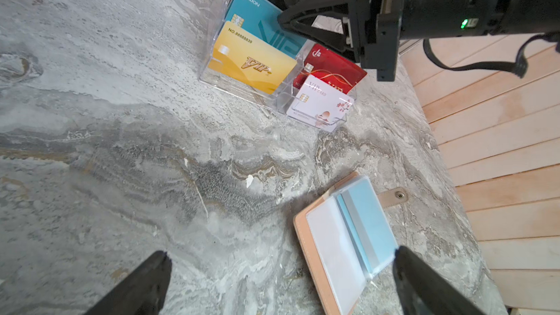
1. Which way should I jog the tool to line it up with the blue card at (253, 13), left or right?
left
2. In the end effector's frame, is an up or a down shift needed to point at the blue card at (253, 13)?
up
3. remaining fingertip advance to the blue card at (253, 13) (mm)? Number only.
185
